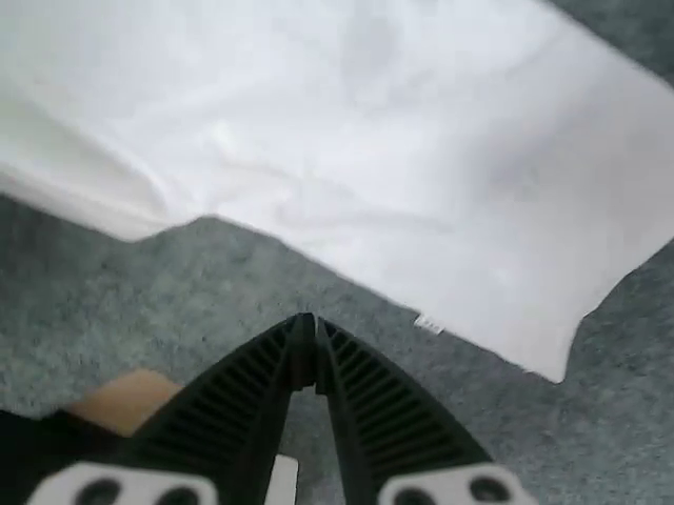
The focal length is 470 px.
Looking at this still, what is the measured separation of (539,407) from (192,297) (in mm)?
193

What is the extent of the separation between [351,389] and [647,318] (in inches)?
8.05

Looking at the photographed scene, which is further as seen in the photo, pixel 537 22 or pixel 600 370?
pixel 600 370

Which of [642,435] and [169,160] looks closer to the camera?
[169,160]

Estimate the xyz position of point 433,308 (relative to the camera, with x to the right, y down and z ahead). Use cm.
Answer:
(4.3, 2.8, 23.7)

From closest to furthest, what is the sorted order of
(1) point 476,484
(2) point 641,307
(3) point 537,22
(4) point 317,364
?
(1) point 476,484 → (4) point 317,364 → (3) point 537,22 → (2) point 641,307

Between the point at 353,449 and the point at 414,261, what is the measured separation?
0.15 meters

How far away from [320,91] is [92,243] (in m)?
0.13

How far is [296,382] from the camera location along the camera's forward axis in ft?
0.40

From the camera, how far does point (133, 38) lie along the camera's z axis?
0.640ft

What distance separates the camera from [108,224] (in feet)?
0.72

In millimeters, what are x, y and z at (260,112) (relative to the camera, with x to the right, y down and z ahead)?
(-37, -60, 203)

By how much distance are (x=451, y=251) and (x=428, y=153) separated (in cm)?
4.9

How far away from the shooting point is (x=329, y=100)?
0.664 feet

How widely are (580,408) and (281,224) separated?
0.19 metres

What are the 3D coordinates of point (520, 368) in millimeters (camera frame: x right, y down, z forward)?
(91, 61, 250)

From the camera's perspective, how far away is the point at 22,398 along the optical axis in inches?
9.90

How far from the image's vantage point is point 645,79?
0.20m

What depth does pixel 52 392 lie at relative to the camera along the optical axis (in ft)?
0.82

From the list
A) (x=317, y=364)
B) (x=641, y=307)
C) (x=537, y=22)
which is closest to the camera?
(x=317, y=364)

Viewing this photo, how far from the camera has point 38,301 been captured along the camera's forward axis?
0.23 m

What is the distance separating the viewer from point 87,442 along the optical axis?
262 mm
